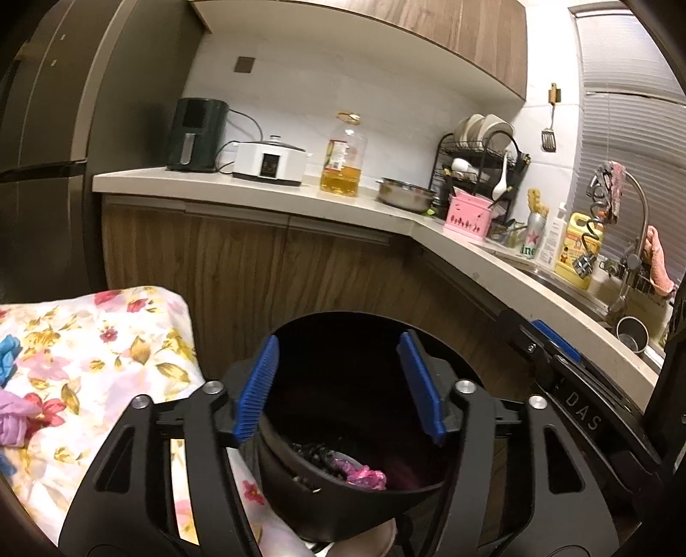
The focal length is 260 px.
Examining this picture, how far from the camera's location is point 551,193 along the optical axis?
0.742 metres

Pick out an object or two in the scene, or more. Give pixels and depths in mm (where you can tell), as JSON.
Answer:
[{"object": "black bin", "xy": [343, 385], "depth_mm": 329}, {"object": "floral cloth", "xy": [99, 342]}]

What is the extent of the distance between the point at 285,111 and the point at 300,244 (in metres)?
0.738

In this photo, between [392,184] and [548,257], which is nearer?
[548,257]

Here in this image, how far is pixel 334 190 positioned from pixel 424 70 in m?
0.806

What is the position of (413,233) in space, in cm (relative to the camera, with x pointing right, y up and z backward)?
(20.1, 10.9, -69.1)

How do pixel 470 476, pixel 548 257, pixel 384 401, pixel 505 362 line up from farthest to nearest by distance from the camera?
pixel 548 257
pixel 505 362
pixel 384 401
pixel 470 476

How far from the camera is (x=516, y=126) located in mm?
896

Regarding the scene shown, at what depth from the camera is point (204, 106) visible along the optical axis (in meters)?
0.750

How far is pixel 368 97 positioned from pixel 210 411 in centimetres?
133.3

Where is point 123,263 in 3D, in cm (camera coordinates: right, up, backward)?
(-67.6, 3.0, -60.6)

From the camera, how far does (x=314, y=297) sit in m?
0.772

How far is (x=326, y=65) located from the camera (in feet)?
3.104

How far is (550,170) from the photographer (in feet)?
2.419

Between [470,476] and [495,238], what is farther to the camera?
[495,238]

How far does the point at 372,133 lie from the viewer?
1.124 meters

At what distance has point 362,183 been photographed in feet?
3.963

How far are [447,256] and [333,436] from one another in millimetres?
424
